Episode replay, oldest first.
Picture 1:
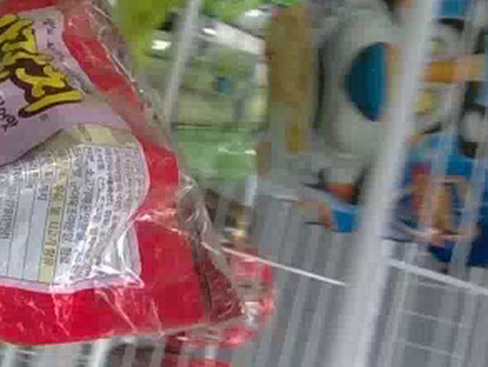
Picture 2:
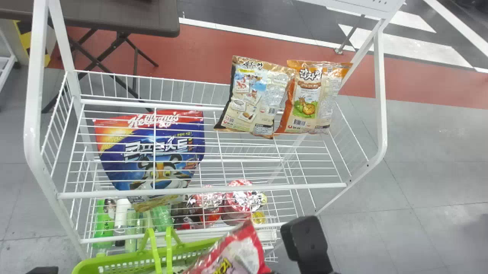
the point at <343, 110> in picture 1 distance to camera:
493 mm
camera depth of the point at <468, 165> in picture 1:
432 mm
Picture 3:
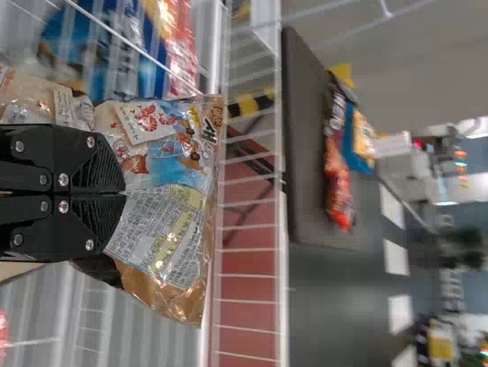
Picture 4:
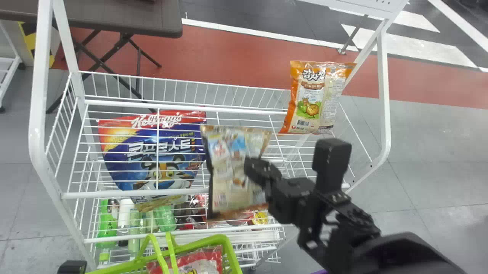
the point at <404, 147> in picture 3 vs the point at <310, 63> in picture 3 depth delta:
1049 mm
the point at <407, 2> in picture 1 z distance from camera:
479 mm
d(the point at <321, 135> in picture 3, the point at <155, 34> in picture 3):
1020 mm
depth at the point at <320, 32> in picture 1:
520 mm
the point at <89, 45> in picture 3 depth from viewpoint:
417 mm
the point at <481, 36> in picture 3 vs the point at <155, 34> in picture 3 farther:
The point at <481, 36> in picture 3
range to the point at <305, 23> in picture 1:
536 mm
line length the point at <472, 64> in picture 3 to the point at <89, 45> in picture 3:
1678 mm
